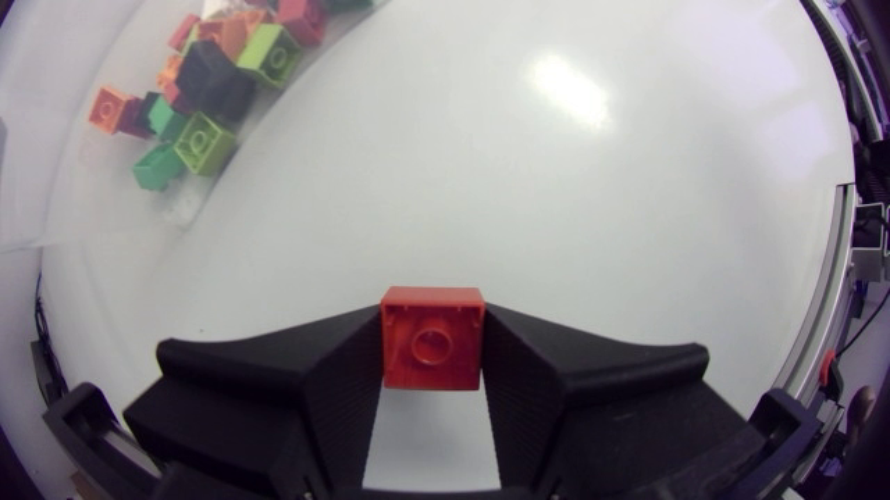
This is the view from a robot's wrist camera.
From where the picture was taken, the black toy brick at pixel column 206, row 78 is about 0.113 metres away.
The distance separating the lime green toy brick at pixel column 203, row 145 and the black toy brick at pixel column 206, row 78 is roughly 0.043 metres.
